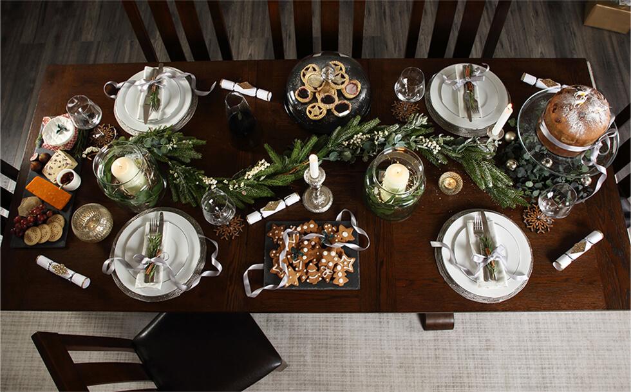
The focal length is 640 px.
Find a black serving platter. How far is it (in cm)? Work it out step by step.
Location: (63, 212)
Edges: (44, 247), (54, 116)
Size in the image = √((54 − 44)² + (247 − 116)²) = 131 px
Real size ≈ 45.6 cm
Distance = focal length × real size / size in the image = 640 × 45.6 / 131 = 222.8 cm
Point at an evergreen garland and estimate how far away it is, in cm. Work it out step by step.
Location: (327, 150)
Edges: (131, 140), (491, 156)
Size in the image = √((491 − 131)² + (156 − 140)²) = 360 px
Real size ≈ 124.7 cm
Distance = focal length × real size / size in the image = 640 × 124.7 / 360 = 221.7 cm
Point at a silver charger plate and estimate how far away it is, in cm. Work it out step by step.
Location: (453, 282)
Edges: (443, 225), (505, 300)
Size in the image = √((505 − 443)² + (300 − 225)²) = 97 px
Real size ≈ 32.0 cm
Distance = focal length × real size / size in the image = 640 × 32.0 / 97 = 211.1 cm
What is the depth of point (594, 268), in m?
2.11
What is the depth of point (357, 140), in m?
2.18
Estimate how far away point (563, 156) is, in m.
2.16
